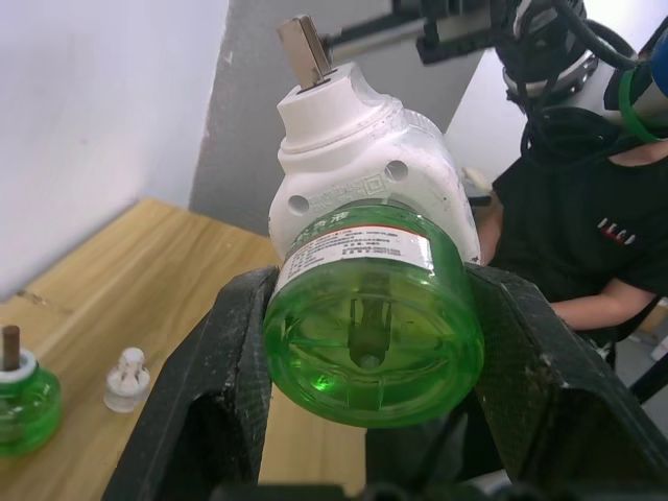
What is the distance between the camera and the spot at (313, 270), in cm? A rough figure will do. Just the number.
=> 8
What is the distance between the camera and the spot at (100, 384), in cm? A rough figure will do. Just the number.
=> 28
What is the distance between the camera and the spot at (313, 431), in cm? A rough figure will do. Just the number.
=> 31
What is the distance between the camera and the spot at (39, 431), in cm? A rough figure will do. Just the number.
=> 23
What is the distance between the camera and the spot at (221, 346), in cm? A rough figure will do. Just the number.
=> 7
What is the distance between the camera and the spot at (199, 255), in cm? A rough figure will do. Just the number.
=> 45
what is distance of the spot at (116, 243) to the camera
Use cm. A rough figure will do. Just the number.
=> 42
